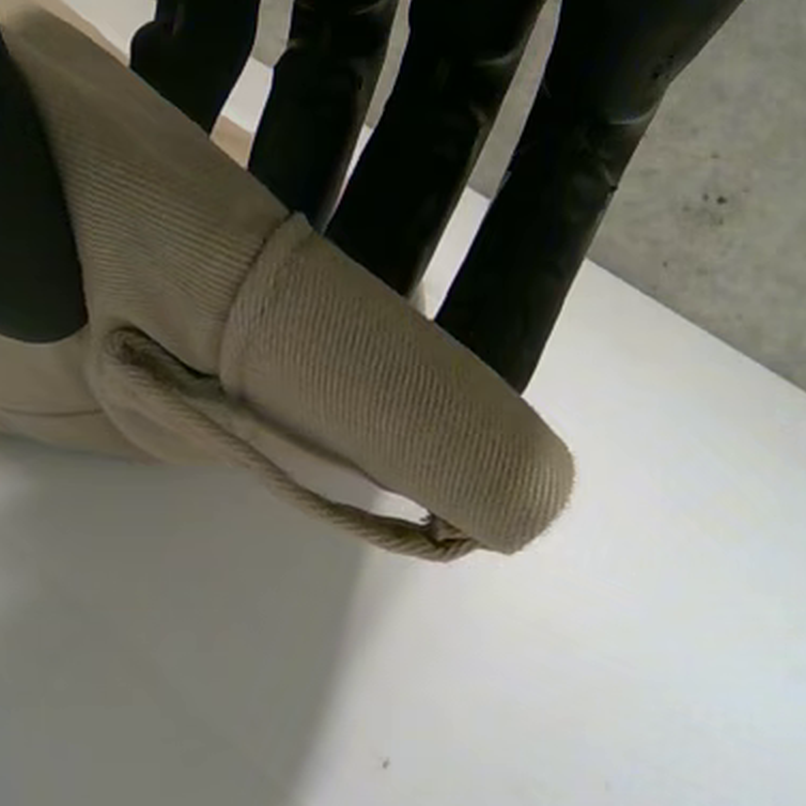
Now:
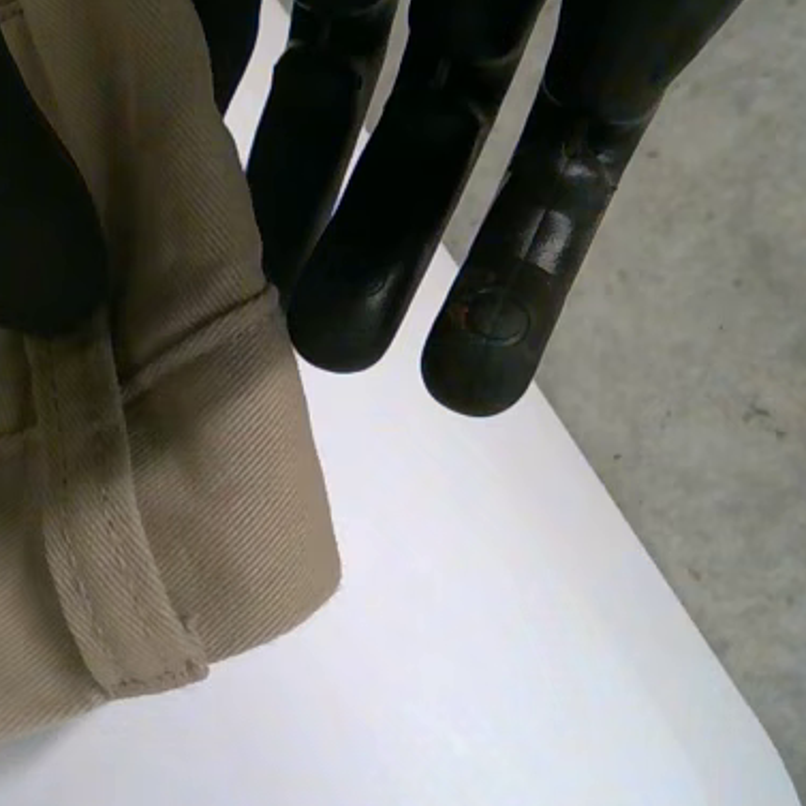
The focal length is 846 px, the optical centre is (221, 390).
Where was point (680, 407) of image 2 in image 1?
out of view
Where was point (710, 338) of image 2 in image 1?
out of view
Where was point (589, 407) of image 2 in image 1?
out of view
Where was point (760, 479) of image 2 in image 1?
out of view
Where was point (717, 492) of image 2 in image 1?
out of view
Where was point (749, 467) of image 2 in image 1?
out of view
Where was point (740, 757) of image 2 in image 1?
out of view
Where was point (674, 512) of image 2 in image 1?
out of view
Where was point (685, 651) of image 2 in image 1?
out of view
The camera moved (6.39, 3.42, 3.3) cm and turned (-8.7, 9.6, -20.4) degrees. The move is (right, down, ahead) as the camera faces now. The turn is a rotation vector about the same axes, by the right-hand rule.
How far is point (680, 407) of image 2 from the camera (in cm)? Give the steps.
In image 1: out of view, so can't triangulate
Depth by eye ≈ 55.7 cm
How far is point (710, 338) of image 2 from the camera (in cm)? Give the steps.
In image 1: out of view, so can't triangulate
Depth by eye ≈ 53.9 cm
